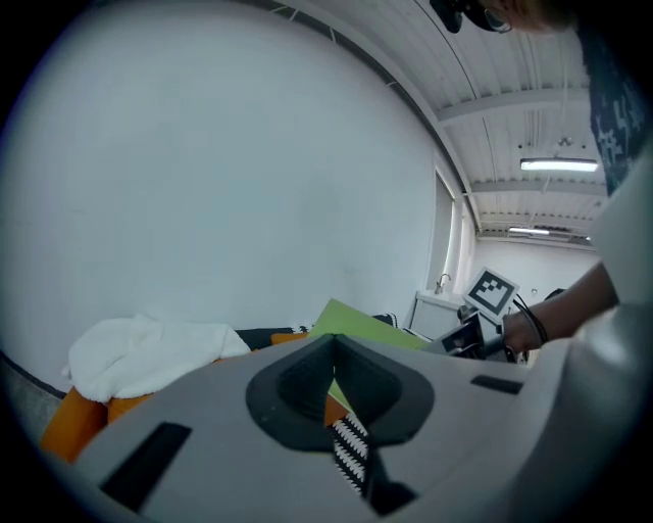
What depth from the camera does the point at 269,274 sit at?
1.923 ft

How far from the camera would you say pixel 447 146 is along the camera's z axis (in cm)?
142.9

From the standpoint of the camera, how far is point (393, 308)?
112.2 cm

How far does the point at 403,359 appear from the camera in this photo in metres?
0.07

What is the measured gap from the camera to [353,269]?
0.84m

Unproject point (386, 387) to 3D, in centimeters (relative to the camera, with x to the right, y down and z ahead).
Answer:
(2.7, 6.0, 5.8)

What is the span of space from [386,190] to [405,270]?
2.089 ft

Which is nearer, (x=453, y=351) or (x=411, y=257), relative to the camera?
(x=453, y=351)

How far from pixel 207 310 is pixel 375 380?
2.005 ft

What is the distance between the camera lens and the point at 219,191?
447 mm

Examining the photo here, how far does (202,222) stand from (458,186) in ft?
12.07

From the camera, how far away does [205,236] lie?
1.440ft

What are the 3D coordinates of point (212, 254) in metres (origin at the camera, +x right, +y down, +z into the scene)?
(-0.398, -0.018, 0.459)

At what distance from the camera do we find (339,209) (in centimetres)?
74.7

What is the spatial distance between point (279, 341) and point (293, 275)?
27.1cm

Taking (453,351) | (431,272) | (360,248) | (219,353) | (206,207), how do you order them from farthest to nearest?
(431,272), (360,248), (206,207), (219,353), (453,351)

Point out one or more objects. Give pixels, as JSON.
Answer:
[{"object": "book", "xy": [367, 329]}]

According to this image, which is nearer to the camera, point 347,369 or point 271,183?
point 347,369
